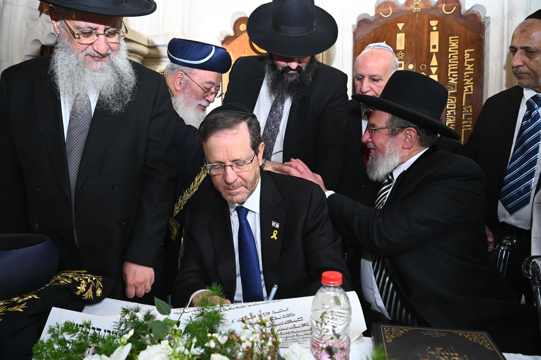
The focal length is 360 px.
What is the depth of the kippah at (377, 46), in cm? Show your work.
Endpoints: (364, 48), (394, 52)
Physical size ≈ 12.2 cm
Apparent size = √((394 - 364)² + (52 - 48)²) = 30 px
Depth = focal length · physical size / apparent size = 360 · 12.2 / 30 = 146.4 cm
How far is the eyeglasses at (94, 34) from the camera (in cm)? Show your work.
Endpoints: (67, 27), (128, 32)
Physical size ≈ 17.3 cm
Apparent size = √((128 - 67)² + (32 - 27)²) = 61 px
Depth = focal length · physical size / apparent size = 360 · 17.3 / 61 = 102.1 cm
